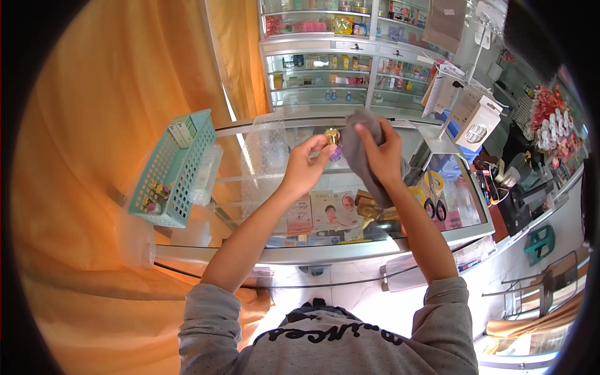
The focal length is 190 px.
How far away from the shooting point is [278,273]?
1.26 metres

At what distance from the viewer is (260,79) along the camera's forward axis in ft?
4.42

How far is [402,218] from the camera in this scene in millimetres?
298

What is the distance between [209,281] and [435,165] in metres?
0.73

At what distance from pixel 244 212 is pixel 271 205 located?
95 millimetres

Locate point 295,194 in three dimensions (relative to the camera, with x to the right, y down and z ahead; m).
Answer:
(-0.013, -0.013, 0.297)

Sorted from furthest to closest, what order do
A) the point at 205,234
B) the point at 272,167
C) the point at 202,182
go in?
the point at 205,234
the point at 272,167
the point at 202,182

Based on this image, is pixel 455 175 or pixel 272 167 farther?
pixel 455 175

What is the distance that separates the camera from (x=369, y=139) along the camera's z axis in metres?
0.29

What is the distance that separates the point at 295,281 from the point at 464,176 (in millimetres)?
1149

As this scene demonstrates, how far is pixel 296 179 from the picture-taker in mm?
301

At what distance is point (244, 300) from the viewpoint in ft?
3.12

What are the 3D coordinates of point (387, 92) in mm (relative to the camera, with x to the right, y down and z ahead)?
(809, -1068, 1510)

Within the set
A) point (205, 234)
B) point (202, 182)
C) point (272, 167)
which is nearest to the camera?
point (202, 182)

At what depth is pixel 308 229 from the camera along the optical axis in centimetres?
54.7

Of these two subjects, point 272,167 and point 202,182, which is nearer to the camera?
point 202,182

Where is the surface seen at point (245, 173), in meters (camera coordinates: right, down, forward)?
(-0.127, -0.063, 0.399)

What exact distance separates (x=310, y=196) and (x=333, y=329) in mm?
394

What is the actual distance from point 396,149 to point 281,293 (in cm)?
123.7

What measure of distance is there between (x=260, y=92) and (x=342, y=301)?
5.957 ft

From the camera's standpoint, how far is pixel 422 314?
22.6 centimetres

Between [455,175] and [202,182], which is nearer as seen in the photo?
[202,182]

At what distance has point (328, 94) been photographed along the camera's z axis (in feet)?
5.21
